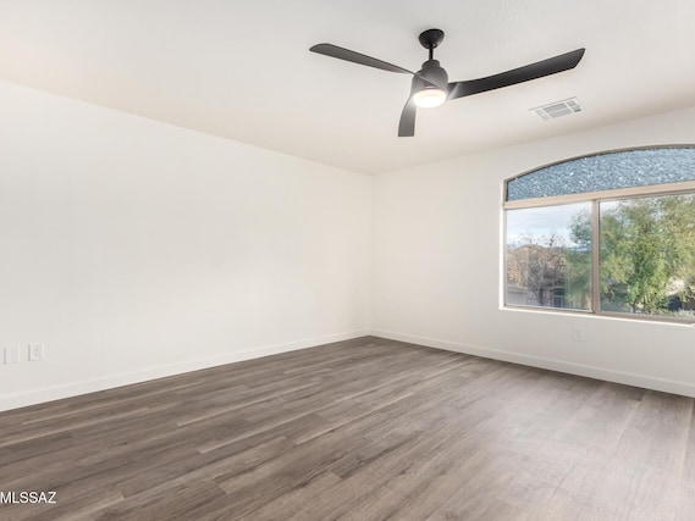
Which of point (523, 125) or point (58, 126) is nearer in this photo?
point (58, 126)

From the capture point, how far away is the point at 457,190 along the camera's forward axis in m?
4.95

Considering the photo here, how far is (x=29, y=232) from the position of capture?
3021 millimetres

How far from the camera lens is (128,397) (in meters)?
3.19

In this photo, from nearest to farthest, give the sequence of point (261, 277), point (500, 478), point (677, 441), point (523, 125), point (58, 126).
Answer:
point (500, 478) → point (677, 441) → point (58, 126) → point (523, 125) → point (261, 277)

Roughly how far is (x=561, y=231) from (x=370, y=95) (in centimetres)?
276

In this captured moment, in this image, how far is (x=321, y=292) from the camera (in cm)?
529

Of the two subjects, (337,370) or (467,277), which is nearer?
(337,370)

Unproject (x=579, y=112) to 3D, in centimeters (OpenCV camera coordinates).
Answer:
(213, -136, 347)

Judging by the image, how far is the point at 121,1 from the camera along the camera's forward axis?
2.03 meters

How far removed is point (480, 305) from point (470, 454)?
2.67 metres

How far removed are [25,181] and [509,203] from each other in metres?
4.89

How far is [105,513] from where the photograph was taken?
1735 mm

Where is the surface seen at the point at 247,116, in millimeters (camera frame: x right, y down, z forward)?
(-966, -1387, 3582)

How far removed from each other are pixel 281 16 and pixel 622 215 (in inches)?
147

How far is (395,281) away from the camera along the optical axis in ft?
18.6

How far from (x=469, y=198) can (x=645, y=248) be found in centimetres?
189

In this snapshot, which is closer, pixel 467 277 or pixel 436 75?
pixel 436 75

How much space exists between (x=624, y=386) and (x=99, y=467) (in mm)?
4344

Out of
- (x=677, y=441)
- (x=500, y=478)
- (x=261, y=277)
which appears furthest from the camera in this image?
(x=261, y=277)

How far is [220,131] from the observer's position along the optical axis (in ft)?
13.1

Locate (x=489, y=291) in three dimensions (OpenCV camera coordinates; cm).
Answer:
(175, 38, 466)

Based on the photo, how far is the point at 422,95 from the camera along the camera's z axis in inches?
95.3
